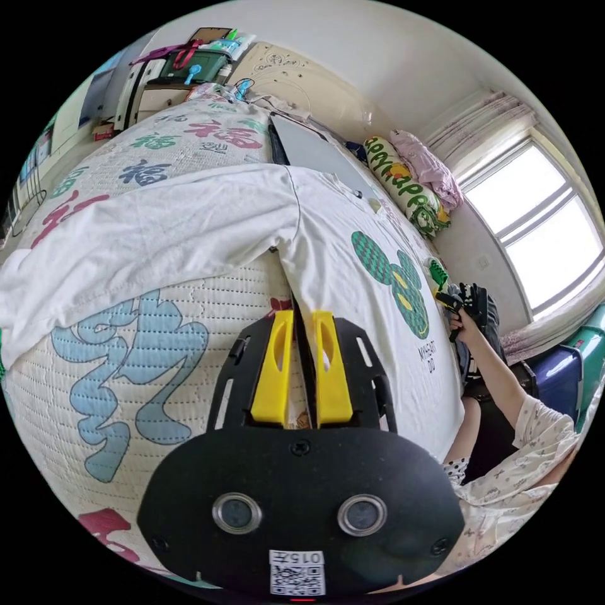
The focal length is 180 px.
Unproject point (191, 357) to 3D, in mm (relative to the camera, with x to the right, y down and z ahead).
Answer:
(-133, 56, 179)

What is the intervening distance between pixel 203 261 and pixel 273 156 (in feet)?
1.759

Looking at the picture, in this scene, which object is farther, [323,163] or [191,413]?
[323,163]

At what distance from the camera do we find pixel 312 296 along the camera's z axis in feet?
0.908

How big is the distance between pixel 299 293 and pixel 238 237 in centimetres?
12.9

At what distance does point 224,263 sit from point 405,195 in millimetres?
2013

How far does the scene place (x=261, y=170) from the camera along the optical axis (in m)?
0.348

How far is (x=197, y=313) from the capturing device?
201 mm

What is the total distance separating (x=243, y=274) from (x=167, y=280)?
0.367 feet

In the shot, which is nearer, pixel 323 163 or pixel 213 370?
pixel 213 370

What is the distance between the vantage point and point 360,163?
1.650 m

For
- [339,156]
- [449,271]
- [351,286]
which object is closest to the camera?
[351,286]

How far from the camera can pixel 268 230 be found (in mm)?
282

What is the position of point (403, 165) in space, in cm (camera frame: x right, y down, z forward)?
(113.5, -165.3, 144.5)

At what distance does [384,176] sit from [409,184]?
34.3 cm

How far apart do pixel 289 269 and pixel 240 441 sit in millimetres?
258

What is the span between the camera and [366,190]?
0.835 metres

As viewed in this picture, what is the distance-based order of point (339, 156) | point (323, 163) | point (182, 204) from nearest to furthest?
point (182, 204)
point (323, 163)
point (339, 156)

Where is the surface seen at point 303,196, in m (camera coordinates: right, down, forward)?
(-0.003, -0.287, 0.402)

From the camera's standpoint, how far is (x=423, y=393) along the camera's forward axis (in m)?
0.358

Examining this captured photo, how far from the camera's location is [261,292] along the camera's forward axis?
26.3 cm

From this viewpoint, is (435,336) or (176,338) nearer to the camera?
(176,338)

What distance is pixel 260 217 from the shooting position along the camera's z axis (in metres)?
0.286
